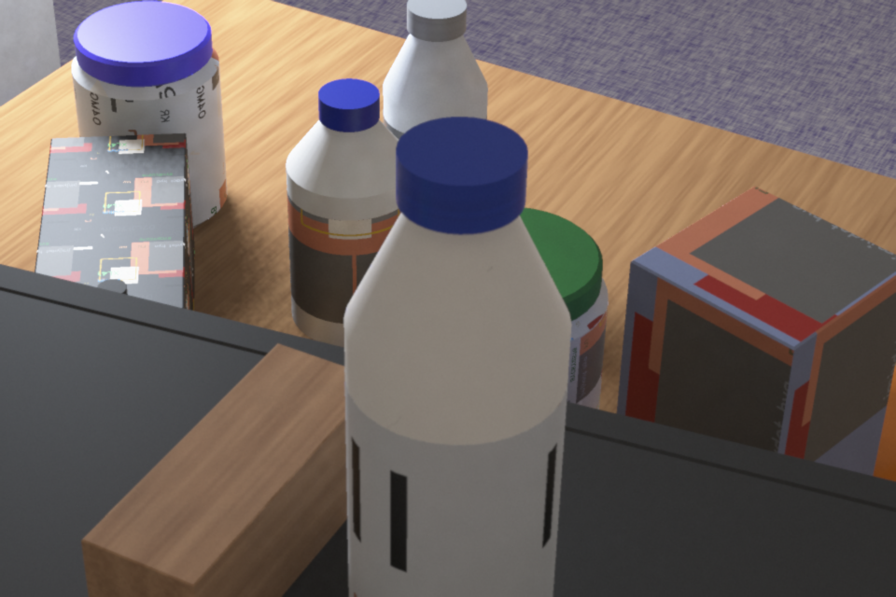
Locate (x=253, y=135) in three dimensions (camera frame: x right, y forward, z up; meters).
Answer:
(-0.118, 1.123, 0.098)

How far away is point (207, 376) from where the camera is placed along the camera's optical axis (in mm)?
606

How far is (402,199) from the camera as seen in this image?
0.419 meters

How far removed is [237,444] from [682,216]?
1.904 feet

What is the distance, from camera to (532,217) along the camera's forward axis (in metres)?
0.822

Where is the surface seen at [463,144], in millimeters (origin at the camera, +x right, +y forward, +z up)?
(4, 422, 35)

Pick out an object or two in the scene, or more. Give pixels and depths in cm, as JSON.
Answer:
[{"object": "block", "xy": [235, 492], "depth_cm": 50.3}, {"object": "jar", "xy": [155, 87], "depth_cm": 97.8}]

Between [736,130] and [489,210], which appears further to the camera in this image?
[736,130]

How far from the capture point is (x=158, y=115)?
98.3 cm

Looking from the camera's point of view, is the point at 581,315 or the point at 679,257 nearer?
the point at 679,257

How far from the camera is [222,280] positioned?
1.001 m

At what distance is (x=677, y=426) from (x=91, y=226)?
341mm

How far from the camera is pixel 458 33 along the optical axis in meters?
0.931

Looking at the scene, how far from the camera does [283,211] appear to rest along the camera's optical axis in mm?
1057

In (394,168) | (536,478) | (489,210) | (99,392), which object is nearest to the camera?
(489,210)

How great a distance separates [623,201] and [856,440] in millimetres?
369

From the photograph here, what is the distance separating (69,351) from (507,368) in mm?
234

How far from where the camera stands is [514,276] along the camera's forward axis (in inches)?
16.77
